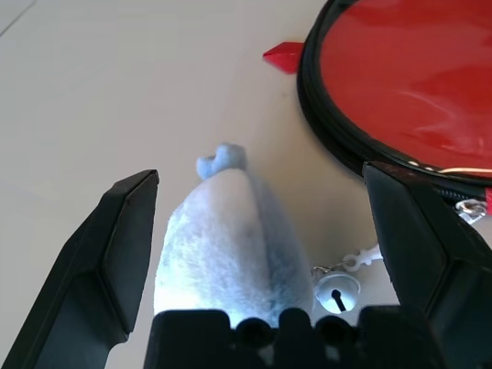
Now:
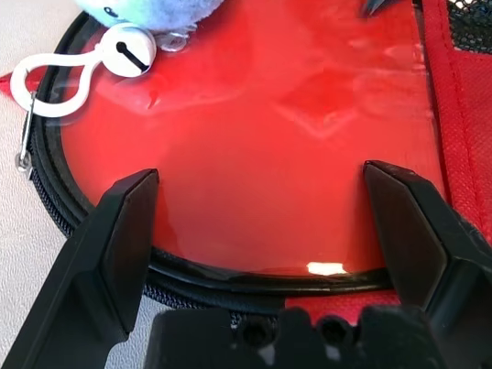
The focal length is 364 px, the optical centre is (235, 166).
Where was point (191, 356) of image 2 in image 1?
on the gripper
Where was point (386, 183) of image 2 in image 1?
on the gripper
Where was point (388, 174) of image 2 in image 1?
on the gripper
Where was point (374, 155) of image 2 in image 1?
out of view
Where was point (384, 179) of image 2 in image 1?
on the gripper
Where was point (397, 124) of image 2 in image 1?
out of view
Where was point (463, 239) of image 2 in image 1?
on the gripper
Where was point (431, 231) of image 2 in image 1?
on the gripper
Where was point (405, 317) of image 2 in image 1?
on the gripper
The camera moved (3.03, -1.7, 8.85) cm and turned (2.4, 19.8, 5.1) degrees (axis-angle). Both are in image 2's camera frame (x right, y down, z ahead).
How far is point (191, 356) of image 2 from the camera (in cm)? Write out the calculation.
In image 1: it moves with the camera, so can't triangulate
Depth by eye ~ 5.8 cm
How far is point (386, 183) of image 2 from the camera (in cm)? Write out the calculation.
In image 1: it moves with the camera, so can't triangulate
Depth by eye ~ 10.4 cm
